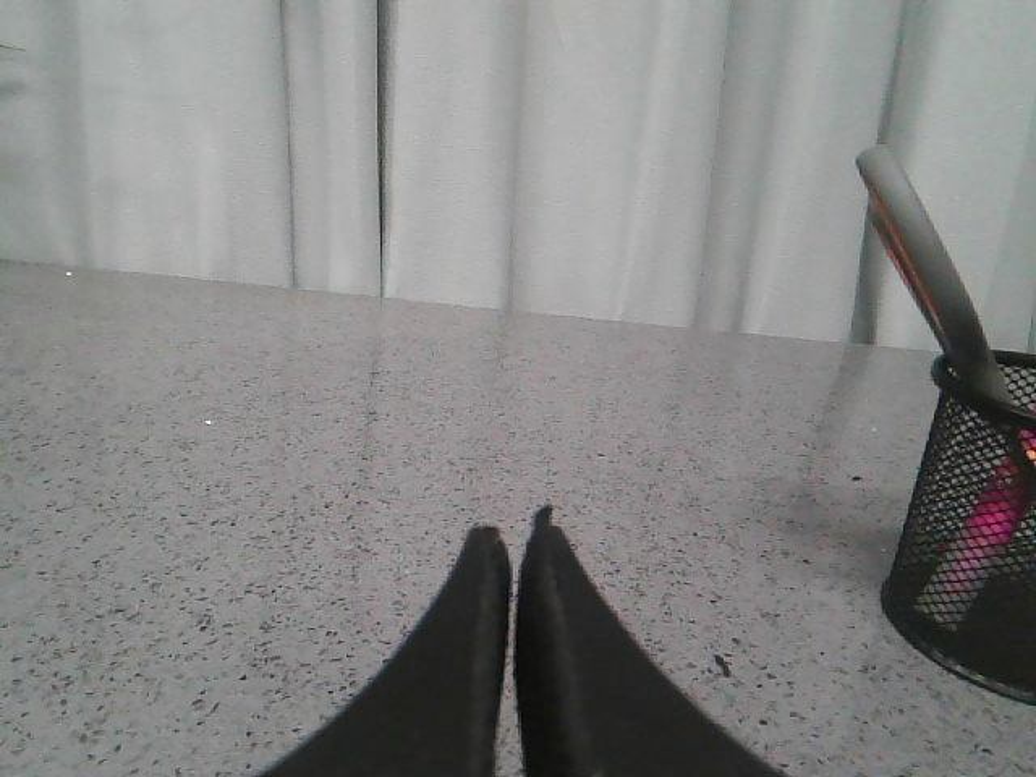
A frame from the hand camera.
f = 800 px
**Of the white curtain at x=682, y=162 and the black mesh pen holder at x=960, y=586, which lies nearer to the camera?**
The black mesh pen holder.

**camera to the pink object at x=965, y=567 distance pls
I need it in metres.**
~0.273 m.

